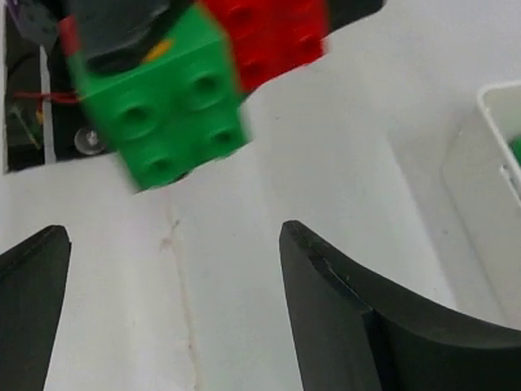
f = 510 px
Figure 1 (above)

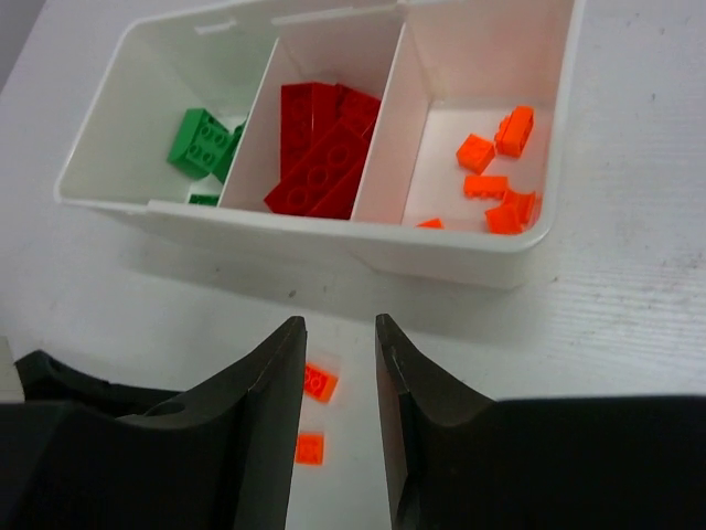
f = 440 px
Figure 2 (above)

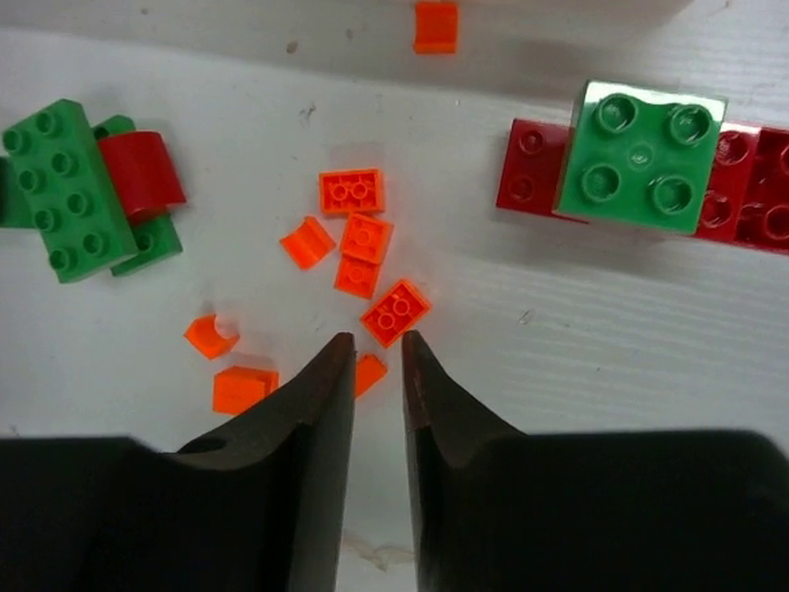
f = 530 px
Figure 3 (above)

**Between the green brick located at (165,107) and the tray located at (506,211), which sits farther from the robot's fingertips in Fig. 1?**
the tray

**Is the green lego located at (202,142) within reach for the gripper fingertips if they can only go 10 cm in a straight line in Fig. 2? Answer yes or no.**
no

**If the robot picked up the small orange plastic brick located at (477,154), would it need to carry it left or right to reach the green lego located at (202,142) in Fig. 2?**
left

